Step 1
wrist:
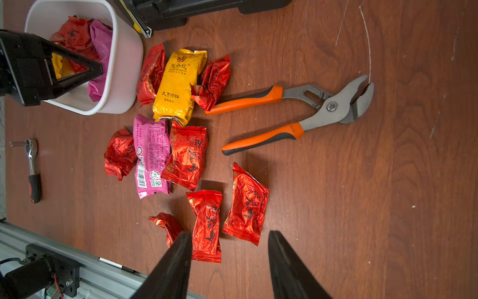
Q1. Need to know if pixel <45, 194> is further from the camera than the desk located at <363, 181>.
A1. yes

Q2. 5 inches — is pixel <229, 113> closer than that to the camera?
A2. no

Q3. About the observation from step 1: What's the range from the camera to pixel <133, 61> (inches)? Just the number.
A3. 11.1

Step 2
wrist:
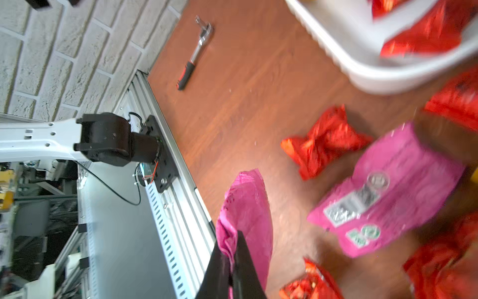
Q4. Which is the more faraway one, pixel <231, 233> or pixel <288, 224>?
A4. pixel <288, 224>

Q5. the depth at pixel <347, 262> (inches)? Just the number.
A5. 7.1

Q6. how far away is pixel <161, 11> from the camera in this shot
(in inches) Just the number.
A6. 19.2

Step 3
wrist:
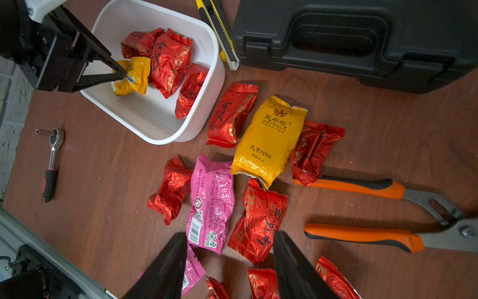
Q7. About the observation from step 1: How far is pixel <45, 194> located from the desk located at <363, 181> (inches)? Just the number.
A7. 25.6

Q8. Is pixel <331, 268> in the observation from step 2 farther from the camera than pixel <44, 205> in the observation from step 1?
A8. no

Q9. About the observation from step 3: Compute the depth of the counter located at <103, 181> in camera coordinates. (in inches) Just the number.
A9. 13.0

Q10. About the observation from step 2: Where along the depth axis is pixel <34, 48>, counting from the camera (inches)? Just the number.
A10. 16.2

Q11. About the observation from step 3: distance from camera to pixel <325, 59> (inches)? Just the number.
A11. 7.3

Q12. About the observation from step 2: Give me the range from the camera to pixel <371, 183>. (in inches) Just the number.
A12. 6.0

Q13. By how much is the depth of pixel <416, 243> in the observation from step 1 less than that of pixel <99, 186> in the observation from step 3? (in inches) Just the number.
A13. 6.0

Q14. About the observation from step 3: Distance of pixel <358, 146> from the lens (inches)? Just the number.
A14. 8.1

